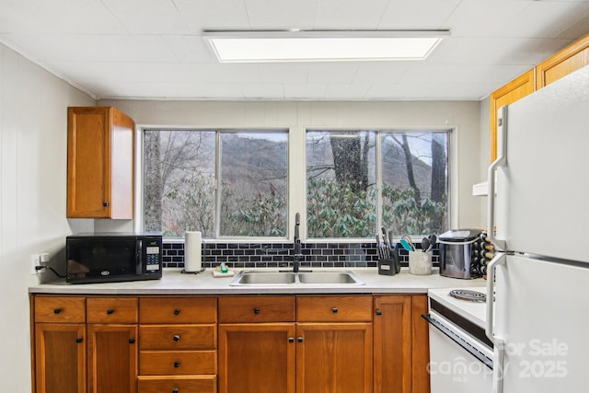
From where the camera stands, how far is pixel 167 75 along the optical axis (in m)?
2.23

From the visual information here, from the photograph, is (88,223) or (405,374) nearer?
(405,374)

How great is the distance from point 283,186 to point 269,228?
38 cm

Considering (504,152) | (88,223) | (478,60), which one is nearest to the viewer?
(504,152)

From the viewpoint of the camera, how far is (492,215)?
1.16 m

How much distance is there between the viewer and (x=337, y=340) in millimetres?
2039

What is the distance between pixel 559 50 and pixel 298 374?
2435 mm

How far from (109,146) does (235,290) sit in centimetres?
138

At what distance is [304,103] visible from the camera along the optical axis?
2.71 metres

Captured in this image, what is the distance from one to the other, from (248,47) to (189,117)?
1.06m

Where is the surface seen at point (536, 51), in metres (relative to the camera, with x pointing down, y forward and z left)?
(-0.83, 1.86, -1.38)

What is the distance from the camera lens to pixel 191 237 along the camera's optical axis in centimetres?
250

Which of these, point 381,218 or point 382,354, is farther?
point 381,218

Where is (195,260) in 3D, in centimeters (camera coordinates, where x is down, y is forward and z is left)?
(49, 250, 76)

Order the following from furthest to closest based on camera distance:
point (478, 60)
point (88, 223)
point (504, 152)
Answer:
point (88, 223) → point (478, 60) → point (504, 152)

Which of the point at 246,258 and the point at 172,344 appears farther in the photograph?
the point at 246,258

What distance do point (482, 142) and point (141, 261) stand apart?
9.17 ft

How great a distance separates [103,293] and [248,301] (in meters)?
0.90

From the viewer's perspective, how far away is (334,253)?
2.69 m

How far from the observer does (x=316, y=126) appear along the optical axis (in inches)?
107

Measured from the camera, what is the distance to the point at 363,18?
1.57 metres

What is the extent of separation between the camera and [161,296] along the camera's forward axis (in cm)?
203

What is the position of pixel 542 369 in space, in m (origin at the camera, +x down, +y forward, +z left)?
(0.50, 0.93, -0.71)
